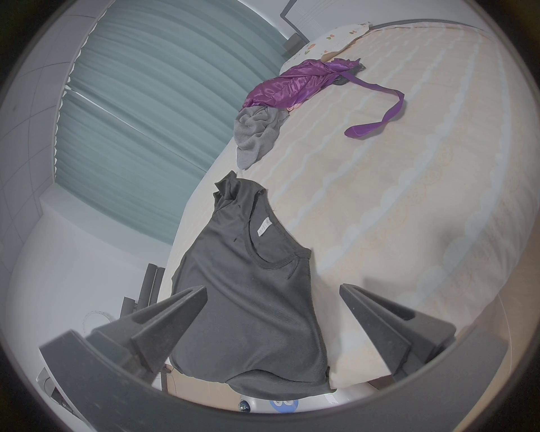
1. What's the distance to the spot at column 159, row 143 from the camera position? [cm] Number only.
128.3
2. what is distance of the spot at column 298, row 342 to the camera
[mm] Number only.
110
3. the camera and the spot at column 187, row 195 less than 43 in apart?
No.
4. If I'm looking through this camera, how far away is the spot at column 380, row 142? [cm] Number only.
14.3
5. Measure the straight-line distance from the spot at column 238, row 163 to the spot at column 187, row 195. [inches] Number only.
66.6
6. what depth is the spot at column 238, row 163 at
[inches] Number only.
18.3
